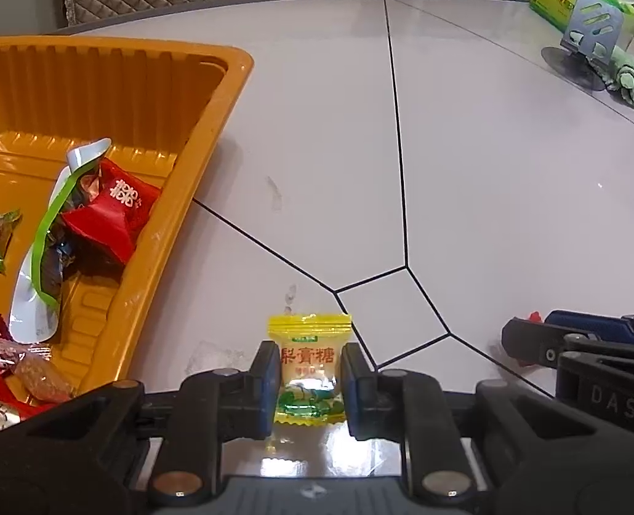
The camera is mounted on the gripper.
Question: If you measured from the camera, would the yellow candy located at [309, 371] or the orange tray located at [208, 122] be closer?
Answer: the yellow candy

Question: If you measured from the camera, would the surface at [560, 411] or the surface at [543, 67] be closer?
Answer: the surface at [560, 411]

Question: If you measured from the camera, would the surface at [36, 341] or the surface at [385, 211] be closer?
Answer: the surface at [36, 341]

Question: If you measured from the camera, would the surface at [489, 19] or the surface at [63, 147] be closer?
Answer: the surface at [63, 147]

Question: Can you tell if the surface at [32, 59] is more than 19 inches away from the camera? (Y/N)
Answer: N

